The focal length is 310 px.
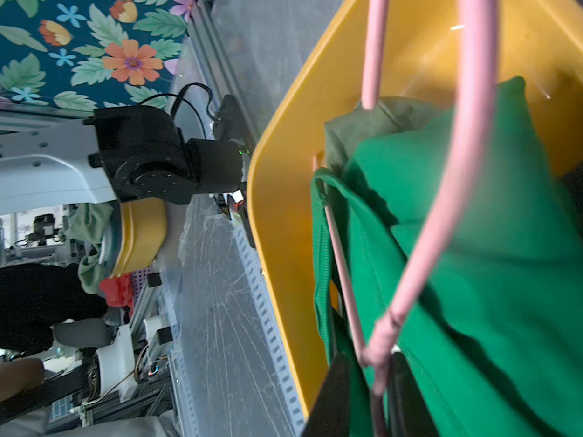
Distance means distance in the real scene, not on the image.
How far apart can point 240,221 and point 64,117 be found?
1.510 ft

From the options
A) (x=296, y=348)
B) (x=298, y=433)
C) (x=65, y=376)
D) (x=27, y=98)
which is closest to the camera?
(x=296, y=348)

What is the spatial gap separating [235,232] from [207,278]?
5.40 inches

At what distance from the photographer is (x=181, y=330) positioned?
703mm

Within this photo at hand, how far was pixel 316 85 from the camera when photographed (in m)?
0.218

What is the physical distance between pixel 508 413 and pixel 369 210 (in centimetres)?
10.4

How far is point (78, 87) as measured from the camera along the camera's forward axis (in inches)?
25.40

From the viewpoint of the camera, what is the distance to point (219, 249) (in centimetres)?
52.5

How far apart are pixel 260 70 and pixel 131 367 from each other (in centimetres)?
85.2

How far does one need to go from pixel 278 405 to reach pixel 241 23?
0.463m

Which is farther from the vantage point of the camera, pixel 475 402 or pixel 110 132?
pixel 110 132

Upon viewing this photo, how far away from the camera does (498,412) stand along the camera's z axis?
101 millimetres

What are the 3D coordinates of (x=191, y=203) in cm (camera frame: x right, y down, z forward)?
(-17.1, -2.9, 61.7)

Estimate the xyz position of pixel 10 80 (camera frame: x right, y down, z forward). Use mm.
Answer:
(-442, -213, 603)

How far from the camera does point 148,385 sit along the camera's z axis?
3.071ft

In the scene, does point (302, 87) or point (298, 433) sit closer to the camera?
point (302, 87)

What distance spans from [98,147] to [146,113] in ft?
0.177

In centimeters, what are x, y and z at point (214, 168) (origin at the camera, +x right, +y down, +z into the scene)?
(-8.5, -5.7, 39.1)

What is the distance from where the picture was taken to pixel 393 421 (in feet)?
0.231

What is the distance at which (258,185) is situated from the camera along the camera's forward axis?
0.284 meters

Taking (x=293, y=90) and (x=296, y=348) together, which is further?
(x=296, y=348)

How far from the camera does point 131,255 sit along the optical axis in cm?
74.2

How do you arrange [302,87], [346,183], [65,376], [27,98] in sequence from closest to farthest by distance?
1. [346,183]
2. [302,87]
3. [27,98]
4. [65,376]
